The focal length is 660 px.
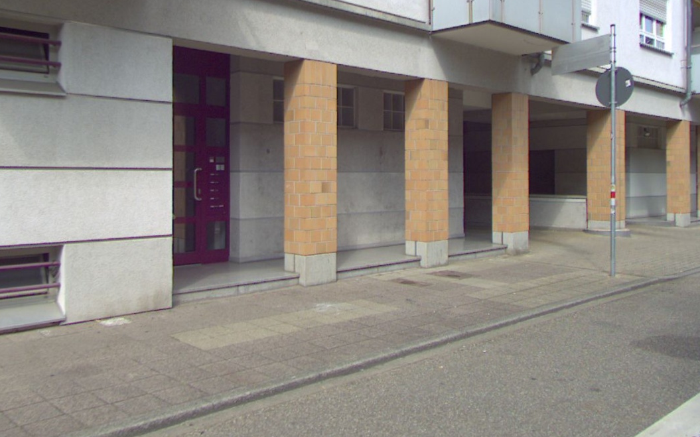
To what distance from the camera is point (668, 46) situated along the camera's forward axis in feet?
58.5

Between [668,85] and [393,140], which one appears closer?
[393,140]

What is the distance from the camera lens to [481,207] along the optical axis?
58.8 feet

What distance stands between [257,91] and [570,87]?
717 centimetres

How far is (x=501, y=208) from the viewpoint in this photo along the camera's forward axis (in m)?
12.4

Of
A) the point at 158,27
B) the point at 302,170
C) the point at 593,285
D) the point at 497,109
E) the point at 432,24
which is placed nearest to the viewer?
the point at 158,27

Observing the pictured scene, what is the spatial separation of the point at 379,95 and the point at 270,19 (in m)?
3.92

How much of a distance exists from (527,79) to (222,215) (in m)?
6.44

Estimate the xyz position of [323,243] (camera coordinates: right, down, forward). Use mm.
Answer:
(-354, 314, 8636)

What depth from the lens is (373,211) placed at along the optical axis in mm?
11447

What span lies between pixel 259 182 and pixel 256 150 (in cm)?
45

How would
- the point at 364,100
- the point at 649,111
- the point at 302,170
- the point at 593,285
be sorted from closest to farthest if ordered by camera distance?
the point at 302,170 < the point at 593,285 < the point at 364,100 < the point at 649,111

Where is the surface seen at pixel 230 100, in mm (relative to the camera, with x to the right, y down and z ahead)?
(-1722, -1634, 9292)

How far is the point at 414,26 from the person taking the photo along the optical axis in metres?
9.81

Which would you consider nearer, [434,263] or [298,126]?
[298,126]

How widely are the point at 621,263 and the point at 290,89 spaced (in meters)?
6.45

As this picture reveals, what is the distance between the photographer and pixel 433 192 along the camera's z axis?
1039cm

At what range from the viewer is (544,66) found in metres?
13.0

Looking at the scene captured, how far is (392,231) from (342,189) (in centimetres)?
145

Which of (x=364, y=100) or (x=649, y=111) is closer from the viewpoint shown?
(x=364, y=100)

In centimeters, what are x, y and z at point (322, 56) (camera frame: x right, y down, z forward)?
(-36, -201, 845)

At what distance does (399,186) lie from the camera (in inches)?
469

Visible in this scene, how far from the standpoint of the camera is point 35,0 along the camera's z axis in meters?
5.63
